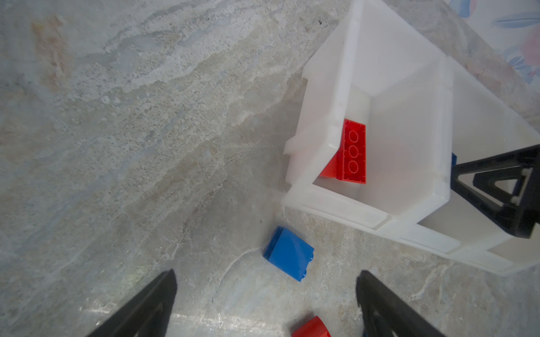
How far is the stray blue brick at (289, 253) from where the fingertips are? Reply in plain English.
Distance from the fingertips to the stray blue brick at (289, 253): 8.1 cm.
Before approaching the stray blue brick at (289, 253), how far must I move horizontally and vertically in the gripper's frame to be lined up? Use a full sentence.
Shift 2.1 cm to the right and 5.2 cm down.
